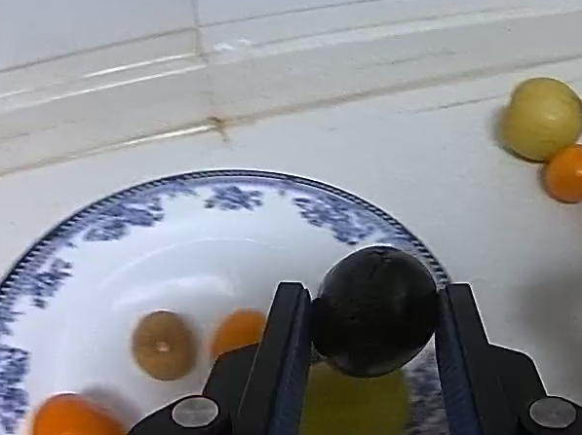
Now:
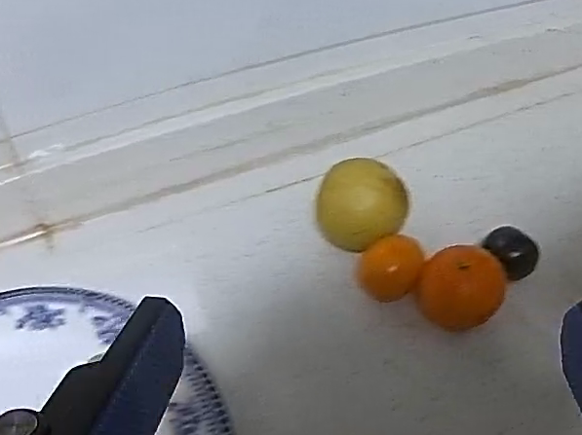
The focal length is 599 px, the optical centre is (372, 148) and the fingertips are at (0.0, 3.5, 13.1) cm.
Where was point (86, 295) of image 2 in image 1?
[285, 179]
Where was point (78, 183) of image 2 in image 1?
[258, 80]
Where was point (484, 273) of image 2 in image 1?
out of view
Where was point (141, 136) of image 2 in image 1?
[325, 42]
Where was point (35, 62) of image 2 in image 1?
out of view
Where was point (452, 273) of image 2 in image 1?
out of view
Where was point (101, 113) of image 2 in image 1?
[293, 15]
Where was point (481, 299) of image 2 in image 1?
out of view
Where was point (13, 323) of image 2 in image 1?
[200, 203]
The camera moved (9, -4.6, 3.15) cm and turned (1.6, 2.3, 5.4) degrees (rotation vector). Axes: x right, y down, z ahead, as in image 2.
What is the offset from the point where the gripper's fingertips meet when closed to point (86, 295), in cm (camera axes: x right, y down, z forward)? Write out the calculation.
Same point in image 1: (285, 179)
Lens distortion: too large to triangulate
Depth ~ 27.6 cm
Right of the camera ~ -14.7 cm
Down from the camera ~ 7.5 cm
From the fingertips = (right, down, depth) - fingertips = (-14.7, 7.5, 27.6) - (0.0, 3.5, 13.1) = (-14.7, 4.0, 14.5) cm
Would closing now pinch that exact spot? no
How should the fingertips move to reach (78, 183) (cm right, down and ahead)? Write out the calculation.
Same point in image 1: (258, 80)
Lens distortion: too large to triangulate
Depth ~ 33.1 cm
Right of the camera ~ -17.8 cm
Down from the camera ~ 2.1 cm
From the fingertips = (right, down, depth) - fingertips = (-17.8, 2.1, 33.1) - (0.0, 3.5, 13.1) = (-17.8, -1.4, 20.0) cm
Would closing now pinch that exact spot? no
